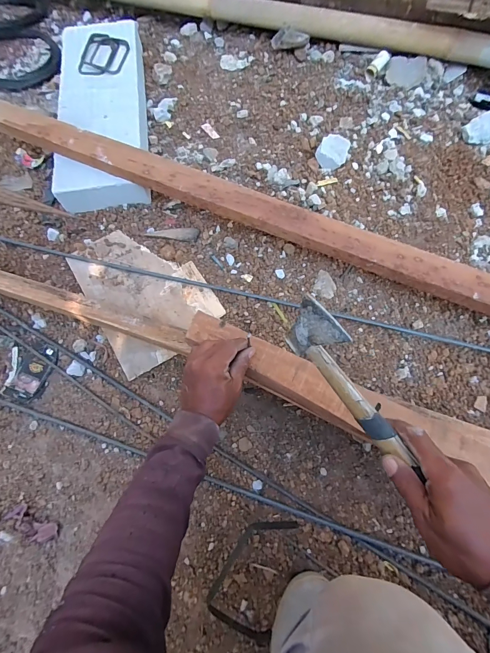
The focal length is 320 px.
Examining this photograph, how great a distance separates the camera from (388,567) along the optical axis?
50.7 cm

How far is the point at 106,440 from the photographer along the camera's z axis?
59.6 cm

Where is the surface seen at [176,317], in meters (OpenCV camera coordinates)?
(-0.139, -0.019, 0.663)

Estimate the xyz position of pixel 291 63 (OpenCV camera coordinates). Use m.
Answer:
(0.129, -0.731, 0.898)

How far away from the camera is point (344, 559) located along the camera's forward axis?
511 millimetres

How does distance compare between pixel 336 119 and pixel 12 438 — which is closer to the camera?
pixel 12 438

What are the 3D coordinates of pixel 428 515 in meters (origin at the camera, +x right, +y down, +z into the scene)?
(0.160, 0.165, 0.282)

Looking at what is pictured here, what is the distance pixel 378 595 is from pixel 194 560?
389mm

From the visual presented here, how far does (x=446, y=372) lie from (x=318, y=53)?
2.994 ft

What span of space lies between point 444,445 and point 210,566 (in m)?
0.40

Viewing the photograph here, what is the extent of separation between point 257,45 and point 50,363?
1.02 metres

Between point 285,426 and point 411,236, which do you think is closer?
point 285,426

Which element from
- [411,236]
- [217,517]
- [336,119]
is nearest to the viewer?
[217,517]

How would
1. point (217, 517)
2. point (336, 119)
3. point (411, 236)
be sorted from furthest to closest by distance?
point (336, 119) → point (411, 236) → point (217, 517)

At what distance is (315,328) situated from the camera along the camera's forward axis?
0.33 meters

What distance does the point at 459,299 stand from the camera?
0.57 metres

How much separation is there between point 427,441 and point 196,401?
265mm

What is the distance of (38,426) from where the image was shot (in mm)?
609

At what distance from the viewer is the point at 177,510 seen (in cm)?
35.2

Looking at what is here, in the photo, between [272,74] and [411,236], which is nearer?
[411,236]

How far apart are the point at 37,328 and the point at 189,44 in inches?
36.09

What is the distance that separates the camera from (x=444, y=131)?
0.80m

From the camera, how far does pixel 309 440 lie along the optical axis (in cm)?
58.2
